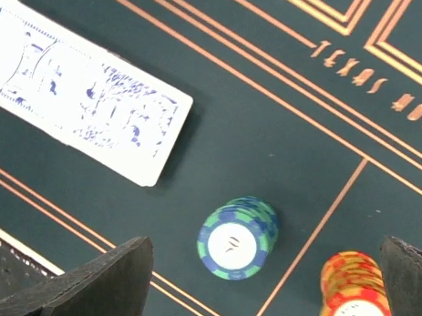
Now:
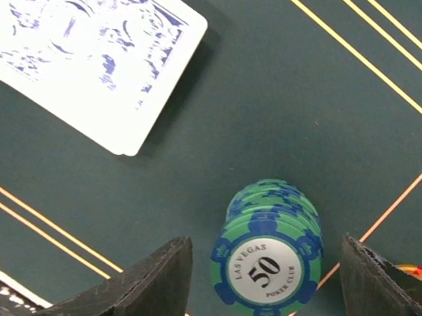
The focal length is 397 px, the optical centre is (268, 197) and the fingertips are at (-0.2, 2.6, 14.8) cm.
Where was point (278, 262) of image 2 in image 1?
[239, 239]
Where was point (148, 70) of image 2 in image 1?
[159, 131]
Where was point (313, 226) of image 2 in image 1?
[263, 216]
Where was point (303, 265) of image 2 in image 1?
[254, 239]
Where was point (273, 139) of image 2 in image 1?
[244, 169]
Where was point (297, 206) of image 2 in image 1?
[253, 205]
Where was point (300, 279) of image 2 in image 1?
[254, 249]
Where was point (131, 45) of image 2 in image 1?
[148, 118]
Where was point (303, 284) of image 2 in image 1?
[256, 253]
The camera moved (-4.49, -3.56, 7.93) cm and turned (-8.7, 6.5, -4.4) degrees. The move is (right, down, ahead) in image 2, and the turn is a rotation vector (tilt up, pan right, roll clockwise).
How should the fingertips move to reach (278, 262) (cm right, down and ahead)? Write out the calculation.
Same point in image 1: (239, 239)
Lens distortion: small
Without the rotation = (239, 239) rotated by (8.7, -6.5, 4.4) degrees = (192, 175)
Disparity in y = 175 − 262 = -87 px
Pixels from centre = 175 − 197 = -22 px
Depth = (focal length × move down − pixels from centre × move ahead) / disparity = (397 × (-3.56) − (-22) × 7.93) / (-87) = (-1413.32 − (-174.46)) / (-87) = -1238.86 / (-87) = 14.2 cm
Right of the camera = (x − centre x) × depth / focal length = (278 − 268) × 14.2 / 397 = 0.4 cm
Down from the camera = (y − centre y) × depth / focal length = (262 − 197) × 14.2 / 397 = 2.3 cm
Offset = (right, down, depth) − fingertips = (0.4, 2.3, 14.2) − (-0.2, 2.6, 14.8) = (0.6, -0.3, -0.6) cm
Would closing now pinch that exact spot? yes
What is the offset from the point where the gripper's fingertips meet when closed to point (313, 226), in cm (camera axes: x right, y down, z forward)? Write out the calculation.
Same point in image 1: (263, 216)
Lens distortion: small
Without the rotation = (263, 216) rotated by (8.7, -6.5, 4.4) degrees = (218, 153)
Disparity in x = 218 − 313 = -95 px
Pixels from centre = 218 − 268 = -50 px
Depth = (focal length × move right − pixels from centre × move ahead) / disparity = (397 × (-4.49) − (-50) × 7.93) / (-95) = (-1782.53 − (-396.5)) / (-95) = -1386.03 / (-95) = 14.6 cm
Right of the camera = (x − centre x) × depth / focal length = (313 − 268) × 14.6 / 397 = 1.7 cm
Down from the camera = (y − centre y) × depth / focal length = (226 − 197) × 14.6 / 397 = 1.1 cm
Offset = (right, down, depth) − fingertips = (1.7, 1.1, 14.6) − (-0.2, 2.6, 14.8) = (1.9, -1.5, -0.2) cm
Would closing now pinch that exact spot? maybe
